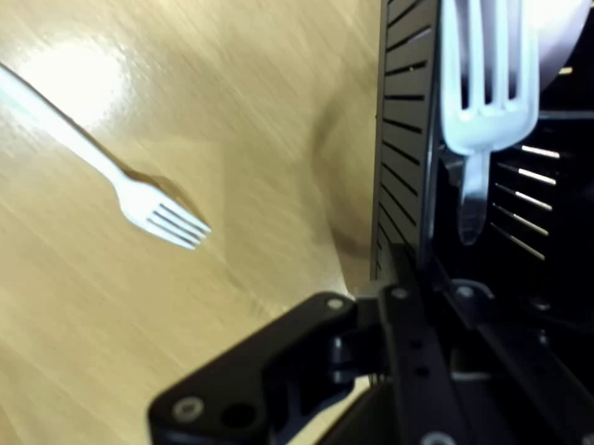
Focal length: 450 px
Operator: Depth reading at the white fork at (83,148) (centimetres)?
Robot: 26.5
Operator: Judging by depth only, is the surface at (416,221) nearer to the viewer than the surface at (37,383)?
Robot: yes
Operator: camera to the surface at (219,131) distance pls
Use centimetres.
Robot: 26.6
Operator: i need the depth for the surface at (255,414)
Use centimetres.
Robot: 8.7
